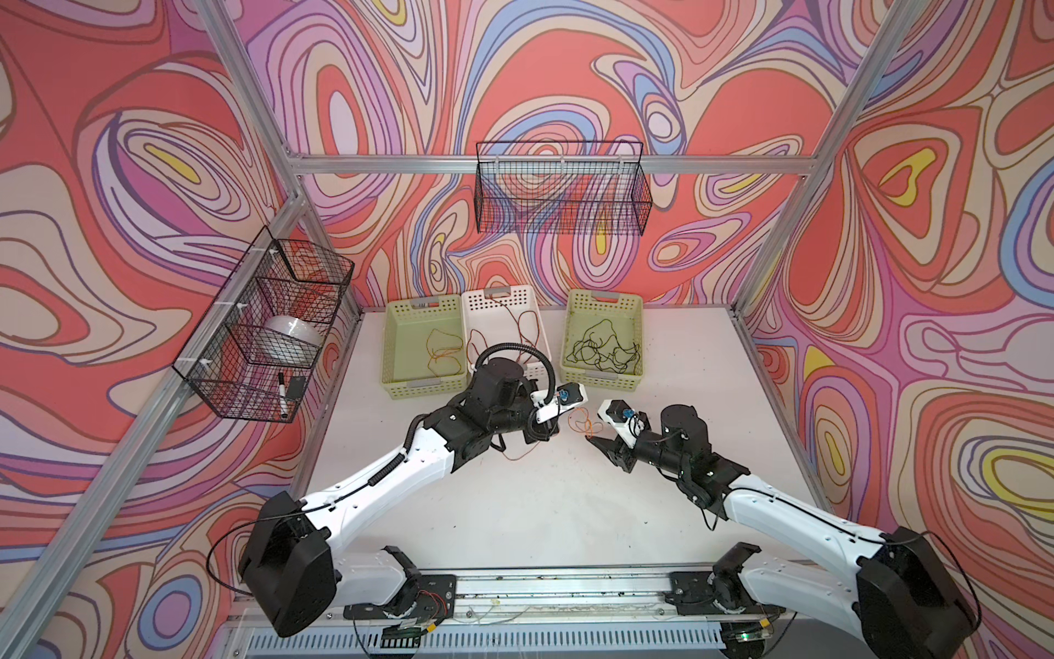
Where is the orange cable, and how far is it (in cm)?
(446, 356), 109.7 cm
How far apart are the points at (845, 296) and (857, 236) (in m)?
0.125
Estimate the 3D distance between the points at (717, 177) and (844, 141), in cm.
25.3
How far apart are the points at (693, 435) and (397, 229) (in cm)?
87.9
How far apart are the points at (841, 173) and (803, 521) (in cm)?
79.2
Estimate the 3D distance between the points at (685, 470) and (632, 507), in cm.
27.1
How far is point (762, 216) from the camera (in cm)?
106.8
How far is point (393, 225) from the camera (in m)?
1.065
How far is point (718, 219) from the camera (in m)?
1.074
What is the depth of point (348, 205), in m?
1.013
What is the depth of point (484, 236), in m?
1.096
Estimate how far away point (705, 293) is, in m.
1.273
